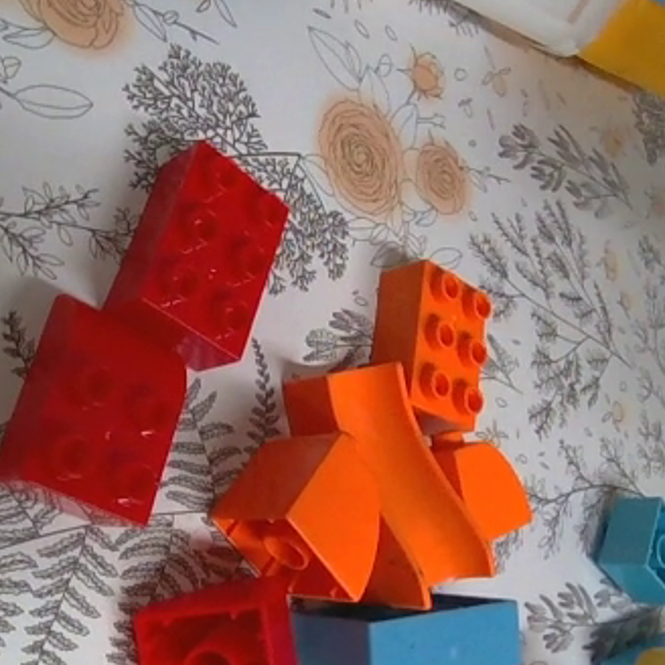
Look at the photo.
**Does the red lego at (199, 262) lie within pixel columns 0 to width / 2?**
yes

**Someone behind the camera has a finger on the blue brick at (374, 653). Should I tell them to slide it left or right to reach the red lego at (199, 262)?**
left

